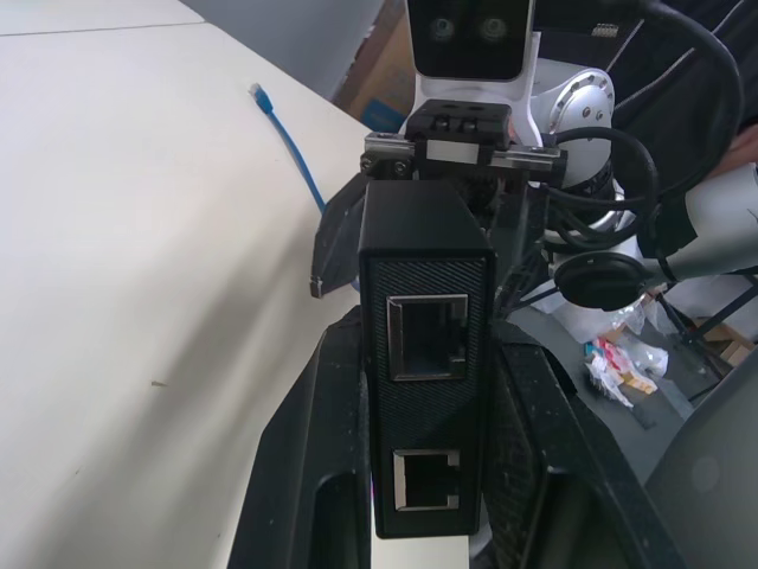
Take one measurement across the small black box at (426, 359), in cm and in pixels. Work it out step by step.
Real span ≈ 2.0 cm
Opposite edges: (365, 359), (487, 359)
Apparent span = 487 − 365 = 122 px
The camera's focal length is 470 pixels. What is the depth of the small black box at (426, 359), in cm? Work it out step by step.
Depth = focal length × real span ÷ apparent span = 470 × 2.0 ÷ 122 = 7.7 cm
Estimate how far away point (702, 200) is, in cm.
29.9
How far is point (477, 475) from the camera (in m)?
0.082
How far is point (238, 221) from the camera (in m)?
0.326
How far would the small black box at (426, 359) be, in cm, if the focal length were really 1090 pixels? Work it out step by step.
Depth = focal length × real span ÷ apparent span = 1090 × 2.0 ÷ 122 = 17.9 cm
